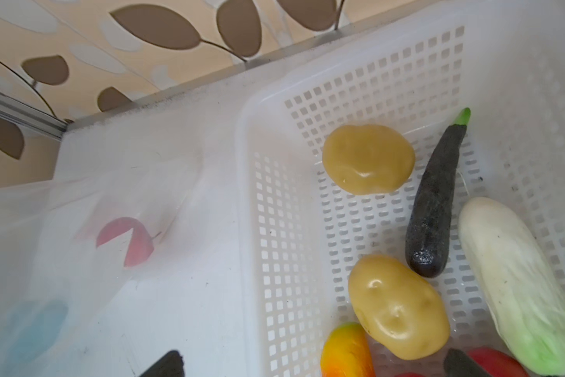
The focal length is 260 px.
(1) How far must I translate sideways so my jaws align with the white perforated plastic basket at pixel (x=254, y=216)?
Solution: 5.0 centimetres to the left
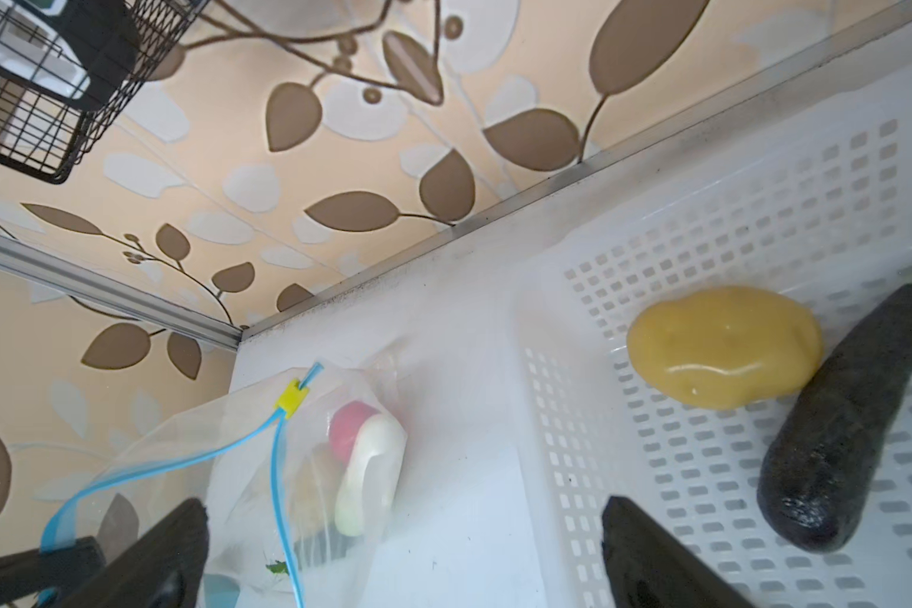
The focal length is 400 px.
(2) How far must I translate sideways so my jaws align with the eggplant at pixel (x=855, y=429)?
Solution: 22.1 centimetres to the right
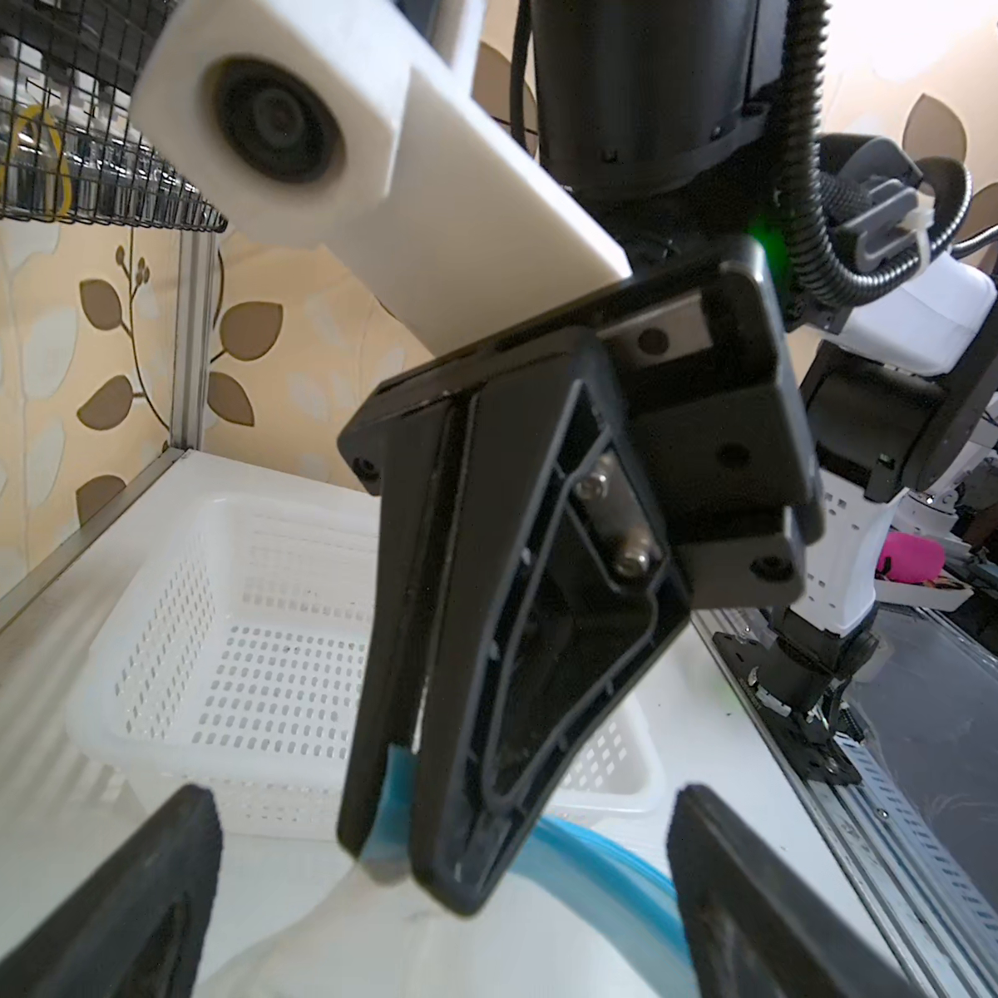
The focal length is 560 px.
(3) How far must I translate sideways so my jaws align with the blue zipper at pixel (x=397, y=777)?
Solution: 0.7 centimetres to the left
